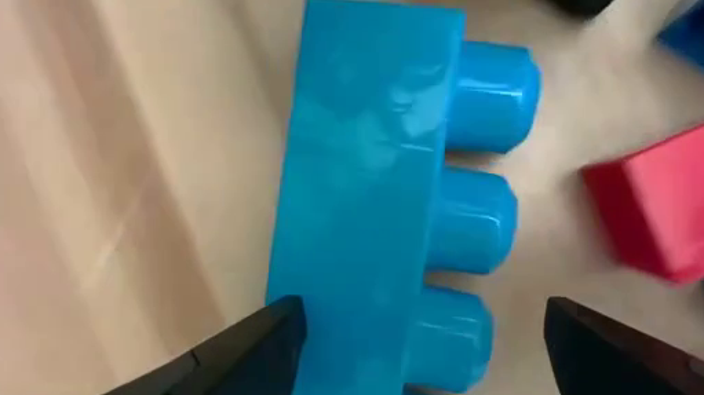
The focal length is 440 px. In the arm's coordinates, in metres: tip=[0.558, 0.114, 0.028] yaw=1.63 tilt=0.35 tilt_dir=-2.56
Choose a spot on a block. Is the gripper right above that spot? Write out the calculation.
Block: at (378, 222)
Where the gripper would land: (424, 310)
Offset right in the image: about -0.011 m
Offset up in the image: about 0.022 m
Image right, in the arm's axes = (cos(yaw), sin(yaw)) = (cos(1.63), sin(1.63)) = (-0.059, 0.998)
Image up, in the arm's axes = (-sin(yaw), cos(yaw)) = (-0.998, -0.059)
Move = offset right * image right + offset up * image up = -0.011 * (-0.059, 0.998) + 0.022 * (-0.998, -0.059) = (-0.021, -0.012) m
New position = tip + move = (0.558, 0.114) + (-0.021, -0.012) = (0.537, 0.102) m
Distance to move = sqrt((-0.021)^2 + (-0.012)^2) = 0.024 m
Lined up (within 0.02 m)? 0.024 >= 0.02, so no
